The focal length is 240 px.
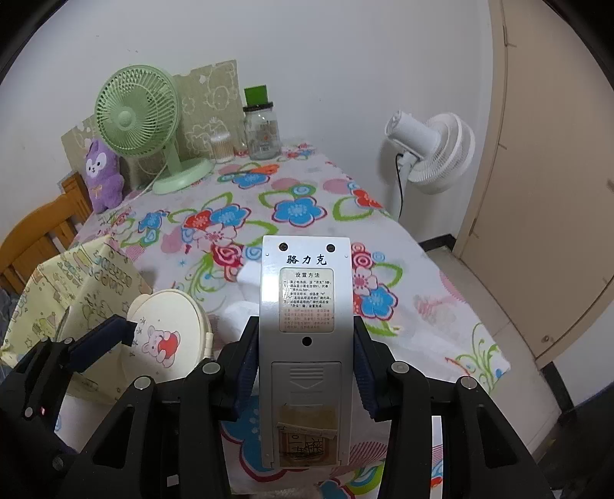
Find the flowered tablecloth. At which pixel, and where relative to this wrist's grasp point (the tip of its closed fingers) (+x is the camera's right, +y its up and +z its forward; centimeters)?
(299, 215), offset (-0.8, 10.6, 21.2)

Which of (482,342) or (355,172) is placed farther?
(355,172)

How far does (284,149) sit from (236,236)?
376 millimetres

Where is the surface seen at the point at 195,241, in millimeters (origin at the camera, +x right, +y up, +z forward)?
(-158, 31, 317)

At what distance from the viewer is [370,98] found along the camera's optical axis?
0.60 meters

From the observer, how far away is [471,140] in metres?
0.47

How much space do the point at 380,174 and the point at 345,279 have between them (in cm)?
82.8

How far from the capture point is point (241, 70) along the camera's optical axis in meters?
0.46

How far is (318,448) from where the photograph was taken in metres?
0.08

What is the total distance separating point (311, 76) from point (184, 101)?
0.36 meters

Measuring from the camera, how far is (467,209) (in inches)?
40.88

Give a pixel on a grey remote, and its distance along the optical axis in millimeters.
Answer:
(306,307), 106 millimeters

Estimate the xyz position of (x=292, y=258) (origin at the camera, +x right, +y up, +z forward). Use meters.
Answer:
(-0.006, 0.002, 0.111)

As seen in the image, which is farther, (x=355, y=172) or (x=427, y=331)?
(x=355, y=172)

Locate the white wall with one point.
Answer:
(307,58)

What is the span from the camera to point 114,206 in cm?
48.0

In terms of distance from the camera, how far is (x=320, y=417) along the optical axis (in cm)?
9.0

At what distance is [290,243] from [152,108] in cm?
44.3

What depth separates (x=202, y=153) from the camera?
23.28 inches

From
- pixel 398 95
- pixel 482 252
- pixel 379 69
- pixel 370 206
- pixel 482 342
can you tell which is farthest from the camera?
pixel 482 252
